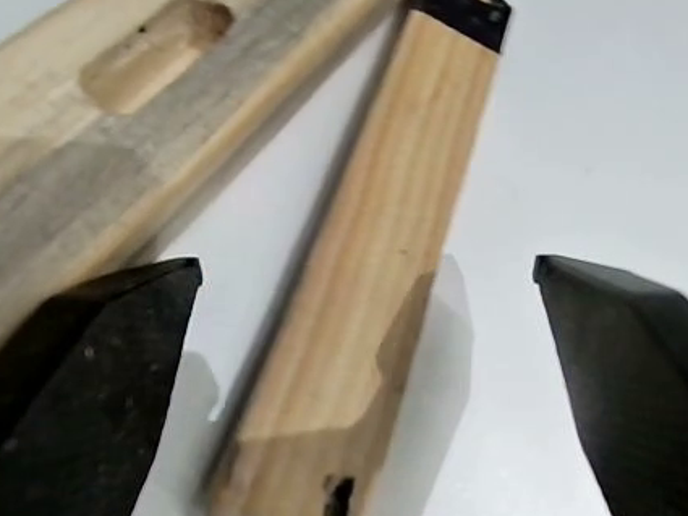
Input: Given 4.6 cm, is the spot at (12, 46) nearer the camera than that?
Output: no
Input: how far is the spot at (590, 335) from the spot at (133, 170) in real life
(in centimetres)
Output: That's roughly 8.6 cm.
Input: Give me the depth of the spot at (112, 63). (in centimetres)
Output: 10.2 cm, roughly.
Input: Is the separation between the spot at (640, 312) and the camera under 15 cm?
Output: yes
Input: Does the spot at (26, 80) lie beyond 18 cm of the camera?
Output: no
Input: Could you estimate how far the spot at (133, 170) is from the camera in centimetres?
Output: The spot at (133, 170) sits about 9.6 cm away.
